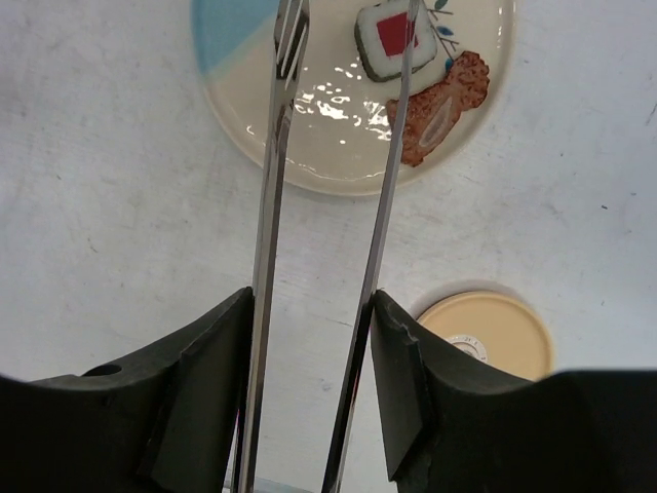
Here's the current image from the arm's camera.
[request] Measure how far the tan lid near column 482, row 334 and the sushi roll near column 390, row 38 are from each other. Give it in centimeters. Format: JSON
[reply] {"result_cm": 21.5}
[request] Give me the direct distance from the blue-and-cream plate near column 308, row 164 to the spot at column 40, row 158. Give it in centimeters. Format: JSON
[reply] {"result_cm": 19.4}
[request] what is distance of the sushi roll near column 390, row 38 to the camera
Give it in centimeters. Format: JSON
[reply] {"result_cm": 23.7}
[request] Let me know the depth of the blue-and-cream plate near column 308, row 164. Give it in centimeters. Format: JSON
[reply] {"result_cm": 28.0}
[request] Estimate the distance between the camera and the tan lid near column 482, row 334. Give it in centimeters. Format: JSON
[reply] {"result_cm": 30.2}
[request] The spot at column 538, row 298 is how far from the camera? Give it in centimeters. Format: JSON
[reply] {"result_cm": 30.7}
